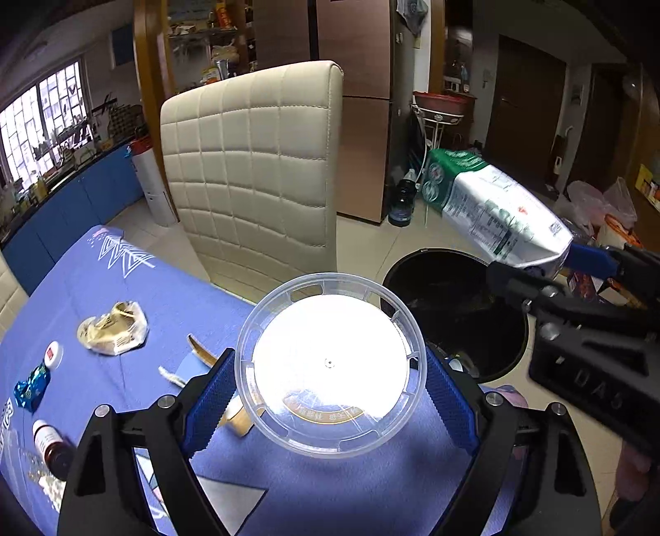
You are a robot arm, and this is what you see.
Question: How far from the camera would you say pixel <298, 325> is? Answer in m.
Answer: Roughly 0.121 m.

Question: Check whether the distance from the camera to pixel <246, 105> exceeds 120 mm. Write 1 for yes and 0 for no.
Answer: 1

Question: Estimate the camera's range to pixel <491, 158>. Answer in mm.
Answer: Its depth is about 2715 mm.

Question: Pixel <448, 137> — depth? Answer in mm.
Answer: Roughly 1573 mm from the viewpoint.

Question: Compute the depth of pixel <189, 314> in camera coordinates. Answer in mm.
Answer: Its depth is about 217 mm.

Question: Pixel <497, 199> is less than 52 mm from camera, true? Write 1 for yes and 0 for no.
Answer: 0

